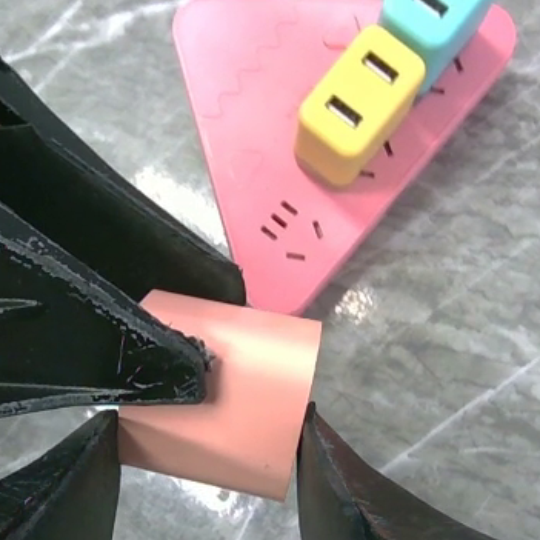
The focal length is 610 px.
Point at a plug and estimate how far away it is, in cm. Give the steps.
Pixel: (362, 100)
Opposite edges: (306, 168), (405, 47)
Size in pixels = sqrt((405 - 306)^2 + (168 - 47)^2) = 156 px
True size ≈ 5.1 cm
Depth = focal length * true size / size in pixels = 610 * 5.1 / 156 = 19.9 cm
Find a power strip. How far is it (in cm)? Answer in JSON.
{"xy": [256, 51], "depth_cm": 23.9}
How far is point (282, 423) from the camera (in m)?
0.131
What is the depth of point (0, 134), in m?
0.132
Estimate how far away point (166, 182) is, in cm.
29.1
